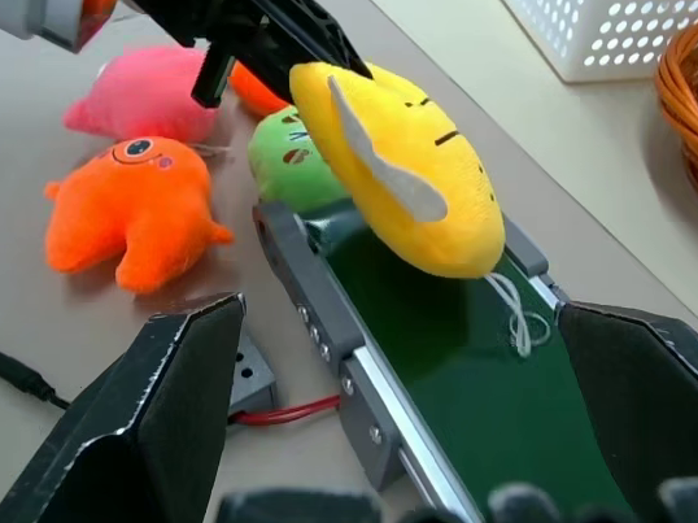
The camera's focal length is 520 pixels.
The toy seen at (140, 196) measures 9.6 centimetres across.
